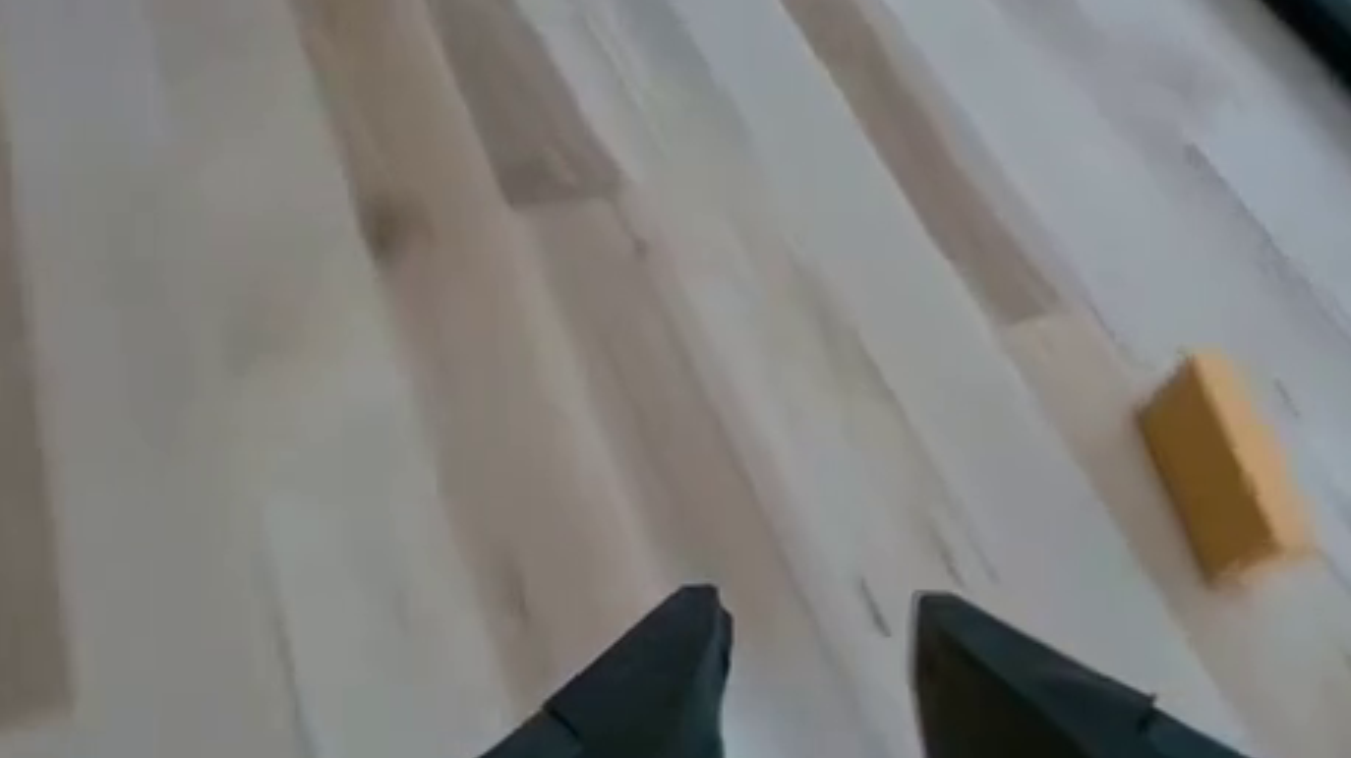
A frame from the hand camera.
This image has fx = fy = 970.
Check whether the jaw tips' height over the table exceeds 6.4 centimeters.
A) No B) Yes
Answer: B)
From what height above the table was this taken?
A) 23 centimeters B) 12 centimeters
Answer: A)
